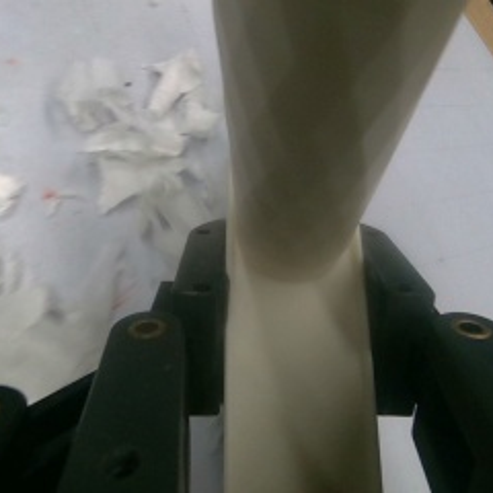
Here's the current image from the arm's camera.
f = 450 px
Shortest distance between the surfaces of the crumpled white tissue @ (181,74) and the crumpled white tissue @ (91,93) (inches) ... 0.3
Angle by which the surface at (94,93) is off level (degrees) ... 0
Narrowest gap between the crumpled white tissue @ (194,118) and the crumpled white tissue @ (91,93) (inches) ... 0.7
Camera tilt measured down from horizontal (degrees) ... 56
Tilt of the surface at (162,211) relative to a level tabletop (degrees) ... 0
